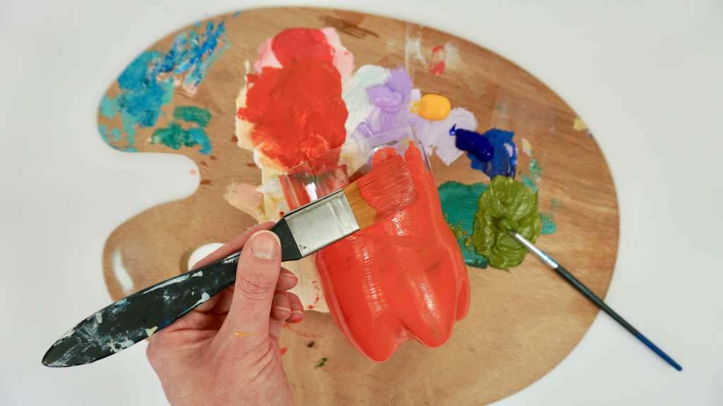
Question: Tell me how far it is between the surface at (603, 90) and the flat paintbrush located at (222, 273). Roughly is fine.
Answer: ~12 inches

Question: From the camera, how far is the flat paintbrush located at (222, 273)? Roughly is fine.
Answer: ~11 inches

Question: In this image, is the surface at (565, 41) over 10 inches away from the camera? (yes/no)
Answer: yes

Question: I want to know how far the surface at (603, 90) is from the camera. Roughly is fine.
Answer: ~15 inches

